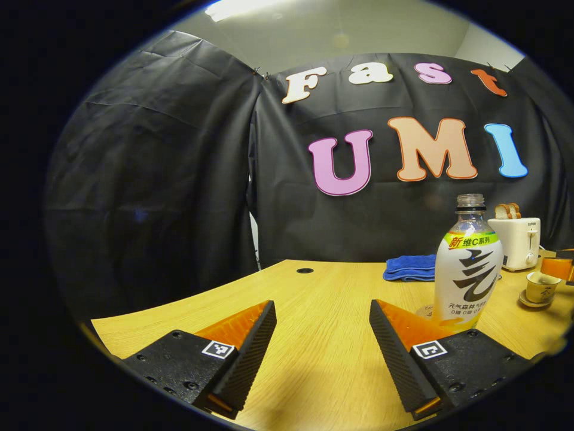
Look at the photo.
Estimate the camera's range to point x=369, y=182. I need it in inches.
28.9 inches

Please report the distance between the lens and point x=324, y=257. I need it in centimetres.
83.5 centimetres

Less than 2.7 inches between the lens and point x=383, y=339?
No

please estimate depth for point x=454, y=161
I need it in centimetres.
52.9 centimetres

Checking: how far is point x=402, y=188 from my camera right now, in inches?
25.9 inches

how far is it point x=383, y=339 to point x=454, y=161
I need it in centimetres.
82.6 centimetres

